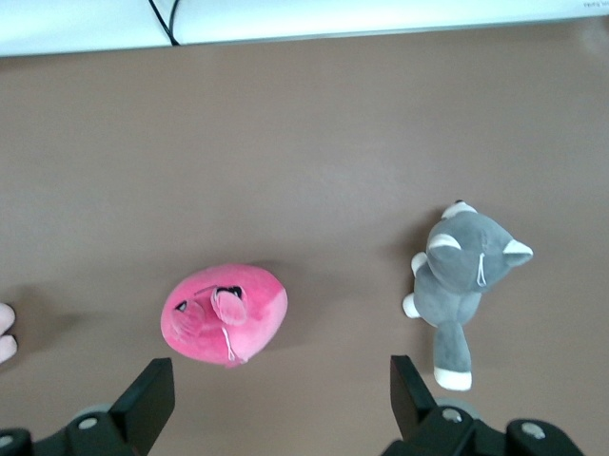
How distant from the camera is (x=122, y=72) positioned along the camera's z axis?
2.040 feet

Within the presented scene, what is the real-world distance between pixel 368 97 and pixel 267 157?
0.658 ft

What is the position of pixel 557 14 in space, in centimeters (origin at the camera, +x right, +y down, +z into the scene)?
(42.4, -36.5, 61.9)

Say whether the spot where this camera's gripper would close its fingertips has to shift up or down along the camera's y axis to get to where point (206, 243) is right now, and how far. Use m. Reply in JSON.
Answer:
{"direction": "up", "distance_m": 0.035}

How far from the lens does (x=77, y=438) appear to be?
97mm

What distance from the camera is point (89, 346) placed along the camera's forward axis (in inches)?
25.03

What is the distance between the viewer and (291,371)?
64.4 centimetres

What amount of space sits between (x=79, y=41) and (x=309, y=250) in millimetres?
518

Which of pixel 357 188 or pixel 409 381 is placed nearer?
pixel 409 381

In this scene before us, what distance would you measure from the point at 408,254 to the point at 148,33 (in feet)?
1.873

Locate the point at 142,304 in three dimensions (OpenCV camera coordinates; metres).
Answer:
(-0.285, 0.130, 0.635)

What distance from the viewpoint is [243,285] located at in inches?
19.96

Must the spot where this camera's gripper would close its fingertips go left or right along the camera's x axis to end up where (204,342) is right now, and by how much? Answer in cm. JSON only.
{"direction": "left", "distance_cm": 12.6}

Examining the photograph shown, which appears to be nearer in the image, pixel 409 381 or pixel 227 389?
pixel 409 381

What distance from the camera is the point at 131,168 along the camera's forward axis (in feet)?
2.055

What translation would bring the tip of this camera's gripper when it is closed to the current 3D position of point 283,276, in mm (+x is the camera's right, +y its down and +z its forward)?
(-30, 22, 473)

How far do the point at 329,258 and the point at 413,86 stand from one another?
329mm

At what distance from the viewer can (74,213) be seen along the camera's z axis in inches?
24.70

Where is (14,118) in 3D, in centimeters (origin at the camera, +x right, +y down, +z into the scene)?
(-49.8, -19.0, 62.2)

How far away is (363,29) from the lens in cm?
61.7

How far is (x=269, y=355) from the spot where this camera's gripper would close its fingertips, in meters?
0.508

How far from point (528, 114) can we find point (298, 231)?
17.60 inches

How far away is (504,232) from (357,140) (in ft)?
0.900

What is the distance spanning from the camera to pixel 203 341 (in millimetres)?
488
